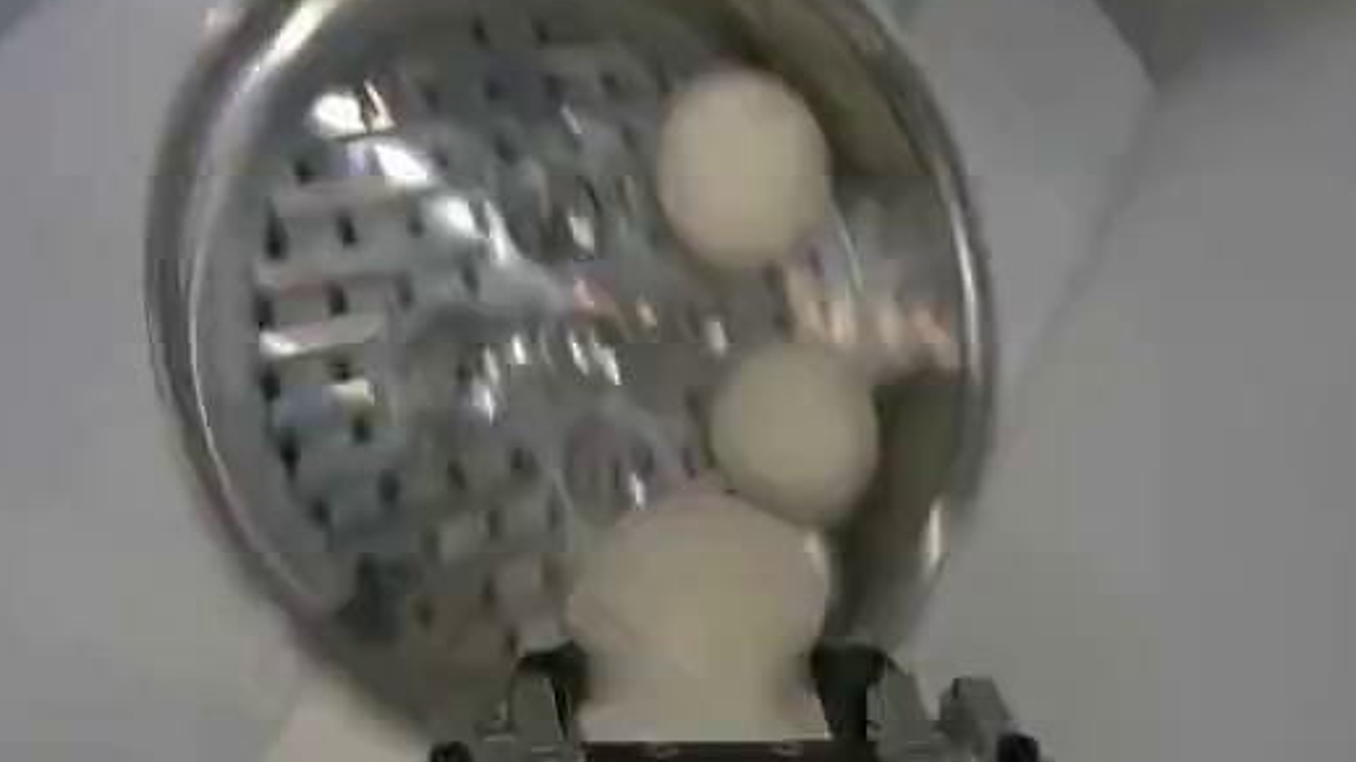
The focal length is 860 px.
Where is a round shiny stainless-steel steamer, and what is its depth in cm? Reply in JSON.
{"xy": [451, 339], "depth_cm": 31.8}
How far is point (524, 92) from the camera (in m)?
0.331
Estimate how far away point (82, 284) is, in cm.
39.3
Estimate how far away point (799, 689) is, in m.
0.184
